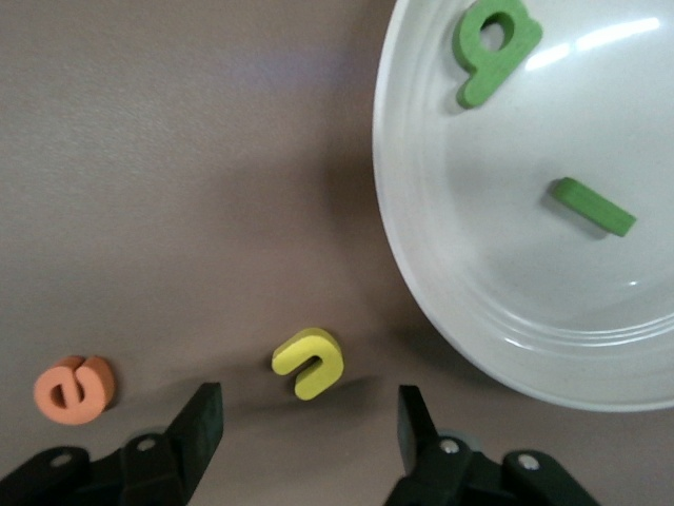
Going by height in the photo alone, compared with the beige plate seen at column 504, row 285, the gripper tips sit lower.
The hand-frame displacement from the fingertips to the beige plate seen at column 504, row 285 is 75 millimetres right, 48 millimetres up and 2 millimetres back.
